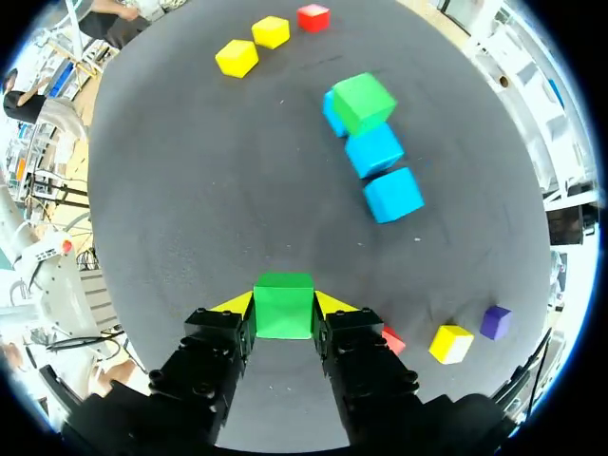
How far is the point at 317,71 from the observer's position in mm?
165

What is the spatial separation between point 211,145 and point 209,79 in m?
0.10

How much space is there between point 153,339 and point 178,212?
0.521 feet

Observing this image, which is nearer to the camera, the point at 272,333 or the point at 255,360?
the point at 272,333

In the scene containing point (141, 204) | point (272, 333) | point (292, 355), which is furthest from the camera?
point (141, 204)

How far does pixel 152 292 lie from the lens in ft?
0.55

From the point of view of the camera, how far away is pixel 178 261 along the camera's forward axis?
0.542 feet

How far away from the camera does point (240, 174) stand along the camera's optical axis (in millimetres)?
164

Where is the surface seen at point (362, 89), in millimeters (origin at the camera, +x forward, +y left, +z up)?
(98, -44, 81)

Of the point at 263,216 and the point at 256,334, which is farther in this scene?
the point at 263,216

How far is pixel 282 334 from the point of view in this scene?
0.304 feet

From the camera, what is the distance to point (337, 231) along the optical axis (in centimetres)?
15.3

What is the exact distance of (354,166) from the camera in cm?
15.2

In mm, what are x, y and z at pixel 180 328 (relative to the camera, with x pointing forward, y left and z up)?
(161, 113, -109)

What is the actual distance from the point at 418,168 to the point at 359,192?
64 mm

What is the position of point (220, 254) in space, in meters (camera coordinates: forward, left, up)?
(0.161, 0.059, -0.028)

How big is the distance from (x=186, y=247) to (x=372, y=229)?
6.36 inches

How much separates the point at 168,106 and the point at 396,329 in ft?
1.11

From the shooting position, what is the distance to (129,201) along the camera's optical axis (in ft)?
0.58

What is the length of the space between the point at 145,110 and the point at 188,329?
0.901ft

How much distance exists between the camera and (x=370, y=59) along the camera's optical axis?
16.0 cm

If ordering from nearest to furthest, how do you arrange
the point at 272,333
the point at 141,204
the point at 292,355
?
the point at 272,333, the point at 292,355, the point at 141,204

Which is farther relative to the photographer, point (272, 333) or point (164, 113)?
point (164, 113)
